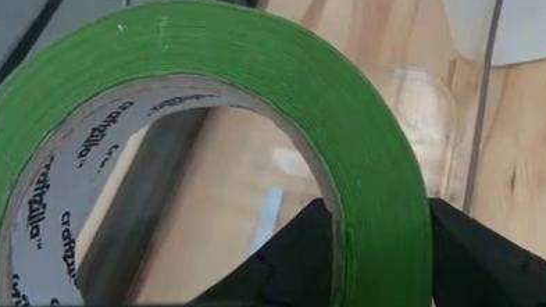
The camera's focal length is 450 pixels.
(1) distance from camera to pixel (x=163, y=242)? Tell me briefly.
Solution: 10.0 inches.
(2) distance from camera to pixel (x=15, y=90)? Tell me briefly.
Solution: 4.0 inches.
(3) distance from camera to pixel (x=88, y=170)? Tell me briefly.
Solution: 4.8 inches.
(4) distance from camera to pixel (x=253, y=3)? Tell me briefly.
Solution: 12.6 inches.
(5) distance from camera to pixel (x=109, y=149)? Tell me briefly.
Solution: 5.0 inches.
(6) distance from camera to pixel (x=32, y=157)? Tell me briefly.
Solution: 4.0 inches.
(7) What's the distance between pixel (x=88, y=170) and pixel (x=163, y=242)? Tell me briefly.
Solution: Around 5.4 inches, point to point.
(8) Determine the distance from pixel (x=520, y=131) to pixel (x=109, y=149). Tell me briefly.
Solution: Approximately 7.8 inches.
